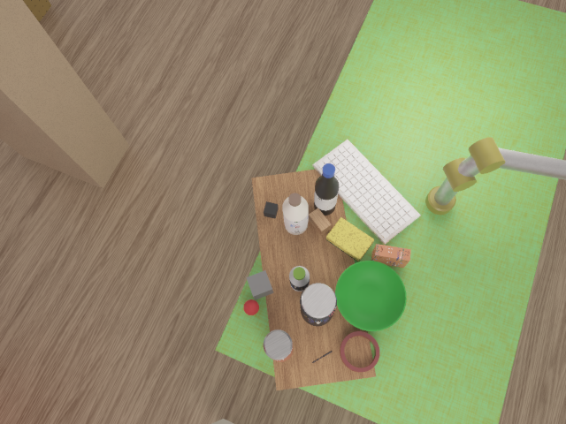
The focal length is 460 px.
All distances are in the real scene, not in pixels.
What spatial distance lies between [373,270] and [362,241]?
81 millimetres

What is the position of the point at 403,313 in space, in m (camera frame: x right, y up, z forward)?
(0.305, -0.256, 1.166)

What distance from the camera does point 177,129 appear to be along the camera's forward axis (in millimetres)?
2294

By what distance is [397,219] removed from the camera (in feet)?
4.055

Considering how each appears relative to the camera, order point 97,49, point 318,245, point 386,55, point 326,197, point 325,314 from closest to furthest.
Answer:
point 325,314 → point 326,197 → point 318,245 → point 386,55 → point 97,49

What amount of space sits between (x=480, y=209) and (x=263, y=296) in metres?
0.631

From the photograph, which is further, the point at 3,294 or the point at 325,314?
the point at 3,294

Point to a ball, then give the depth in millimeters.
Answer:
(251, 307), 1149 millimeters

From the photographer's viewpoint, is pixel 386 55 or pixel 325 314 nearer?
pixel 325 314

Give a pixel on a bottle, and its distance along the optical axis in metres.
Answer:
(326, 190), 1.119 metres

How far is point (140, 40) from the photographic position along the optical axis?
249.9 centimetres

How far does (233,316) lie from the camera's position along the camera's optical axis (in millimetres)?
1182

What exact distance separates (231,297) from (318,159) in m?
0.903

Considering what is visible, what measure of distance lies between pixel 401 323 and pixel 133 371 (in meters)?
1.234

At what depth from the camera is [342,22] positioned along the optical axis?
248.0cm

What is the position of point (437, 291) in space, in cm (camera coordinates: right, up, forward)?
(39.6, -20.3, 118.2)

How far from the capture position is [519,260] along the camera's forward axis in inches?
47.25

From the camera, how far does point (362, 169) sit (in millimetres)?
1292

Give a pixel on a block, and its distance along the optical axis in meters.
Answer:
(260, 284), 1.154 meters

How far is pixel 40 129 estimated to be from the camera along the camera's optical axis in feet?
5.537
